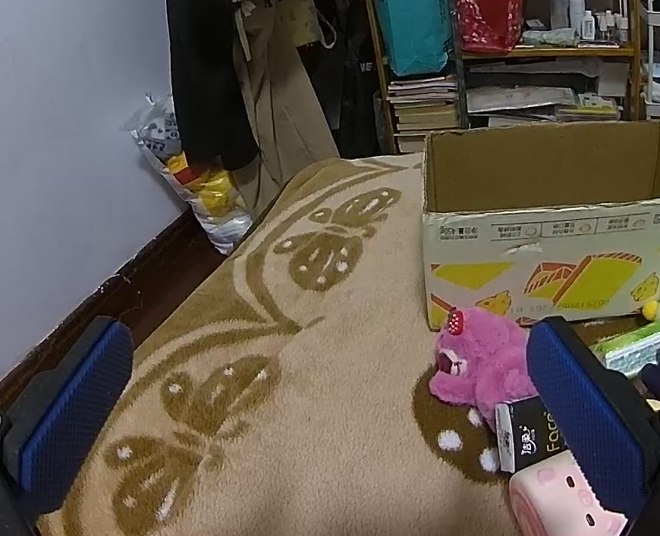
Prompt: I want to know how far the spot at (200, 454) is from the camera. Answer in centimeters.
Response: Estimated at 33.9 centimeters.

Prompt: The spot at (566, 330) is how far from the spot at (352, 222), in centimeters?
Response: Looks like 46.1 centimeters.

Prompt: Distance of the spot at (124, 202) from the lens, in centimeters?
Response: The camera is 119.8 centimeters from the spot at (124, 202).

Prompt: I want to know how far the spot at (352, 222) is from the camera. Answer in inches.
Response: It's roughly 21.9 inches from the lens.

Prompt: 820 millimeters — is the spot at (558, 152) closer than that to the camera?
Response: yes

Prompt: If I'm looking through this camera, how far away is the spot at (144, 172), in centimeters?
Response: The depth is 123.3 centimeters.

